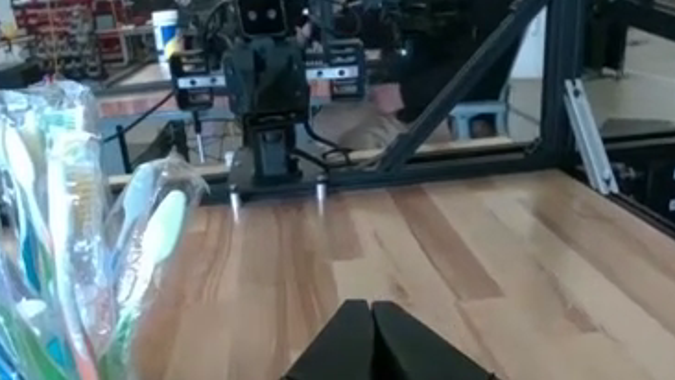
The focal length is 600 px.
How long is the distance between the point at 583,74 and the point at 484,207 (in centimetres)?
24.3

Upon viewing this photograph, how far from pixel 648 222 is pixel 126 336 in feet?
1.556

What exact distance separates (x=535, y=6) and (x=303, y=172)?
33.4 cm

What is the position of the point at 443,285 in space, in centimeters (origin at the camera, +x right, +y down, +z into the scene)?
(8.2, 7.5, 46.7)

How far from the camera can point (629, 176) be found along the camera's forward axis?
0.775m

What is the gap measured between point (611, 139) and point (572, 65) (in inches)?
4.93

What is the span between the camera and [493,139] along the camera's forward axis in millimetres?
791

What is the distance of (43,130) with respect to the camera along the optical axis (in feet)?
0.873

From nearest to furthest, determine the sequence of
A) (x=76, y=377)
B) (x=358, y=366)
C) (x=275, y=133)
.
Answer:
1. (x=358, y=366)
2. (x=76, y=377)
3. (x=275, y=133)

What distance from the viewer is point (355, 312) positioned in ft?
0.324

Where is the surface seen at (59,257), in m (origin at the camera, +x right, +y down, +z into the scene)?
(-0.117, 0.028, 0.245)

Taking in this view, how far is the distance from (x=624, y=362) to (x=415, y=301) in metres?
0.144

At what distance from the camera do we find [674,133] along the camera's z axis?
0.796m

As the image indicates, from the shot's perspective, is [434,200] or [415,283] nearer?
[415,283]

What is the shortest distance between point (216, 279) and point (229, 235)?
9.1 centimetres

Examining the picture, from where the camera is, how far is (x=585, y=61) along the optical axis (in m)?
0.735

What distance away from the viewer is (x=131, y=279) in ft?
0.875

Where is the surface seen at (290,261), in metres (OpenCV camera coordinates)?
(-0.042, 0.063, 0.524)

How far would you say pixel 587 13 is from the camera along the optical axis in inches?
28.40

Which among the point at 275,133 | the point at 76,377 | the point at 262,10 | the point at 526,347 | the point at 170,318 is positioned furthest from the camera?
the point at 275,133

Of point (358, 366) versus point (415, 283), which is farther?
point (415, 283)

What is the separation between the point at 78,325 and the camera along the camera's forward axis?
9.72 inches
